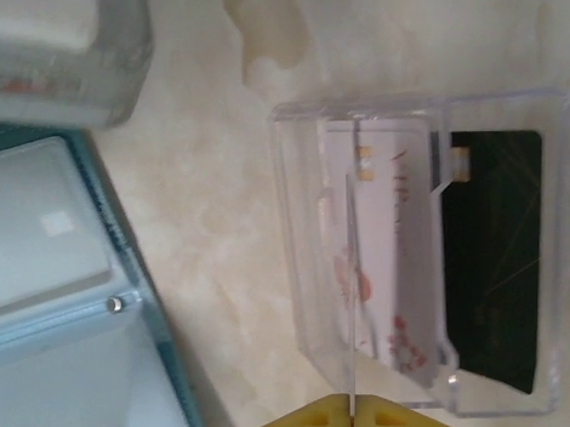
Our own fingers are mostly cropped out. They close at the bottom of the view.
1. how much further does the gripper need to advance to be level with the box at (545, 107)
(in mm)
126 millimetres
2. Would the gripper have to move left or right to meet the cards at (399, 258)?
Right
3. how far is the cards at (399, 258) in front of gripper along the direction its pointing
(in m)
0.066 metres
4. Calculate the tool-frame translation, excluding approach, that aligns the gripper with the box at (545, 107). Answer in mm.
Right by 78 millimetres / up by 37 millimetres
